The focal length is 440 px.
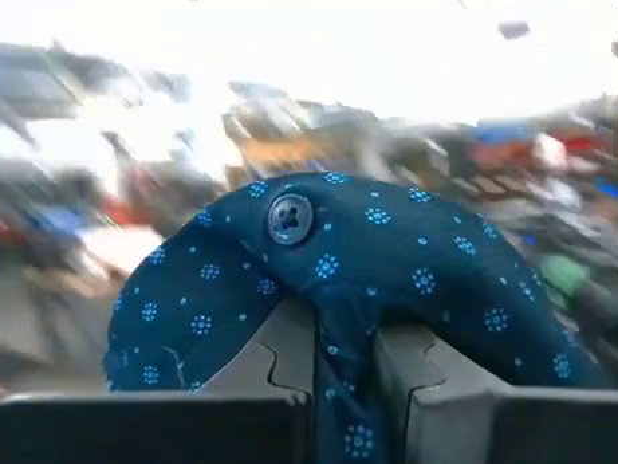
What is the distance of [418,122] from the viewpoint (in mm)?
3886

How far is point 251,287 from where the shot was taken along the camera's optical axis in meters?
0.10

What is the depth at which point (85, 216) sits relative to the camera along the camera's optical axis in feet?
10.79

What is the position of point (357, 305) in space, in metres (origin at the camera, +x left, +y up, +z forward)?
(-0.010, -0.015, 0.090)

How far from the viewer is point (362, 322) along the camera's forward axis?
0.282 ft

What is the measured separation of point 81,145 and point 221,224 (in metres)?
3.77

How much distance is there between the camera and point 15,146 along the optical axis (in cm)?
324.4

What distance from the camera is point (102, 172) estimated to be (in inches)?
133.30

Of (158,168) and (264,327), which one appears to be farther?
(158,168)

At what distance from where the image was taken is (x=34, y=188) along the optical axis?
323.6 cm

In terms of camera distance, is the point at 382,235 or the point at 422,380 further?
the point at 382,235

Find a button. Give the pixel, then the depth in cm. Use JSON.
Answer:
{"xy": [290, 219], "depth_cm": 10.1}

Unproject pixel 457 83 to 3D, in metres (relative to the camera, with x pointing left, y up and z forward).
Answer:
(-1.303, 1.301, 3.854)

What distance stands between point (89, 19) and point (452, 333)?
4080mm

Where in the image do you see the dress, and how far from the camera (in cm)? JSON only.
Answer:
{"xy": [345, 329], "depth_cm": 8.6}

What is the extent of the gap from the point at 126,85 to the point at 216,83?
72.6 cm

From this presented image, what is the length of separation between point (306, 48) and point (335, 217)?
3.97 m

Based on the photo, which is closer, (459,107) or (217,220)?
(217,220)

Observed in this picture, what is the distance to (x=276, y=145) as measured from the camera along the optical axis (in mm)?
3768
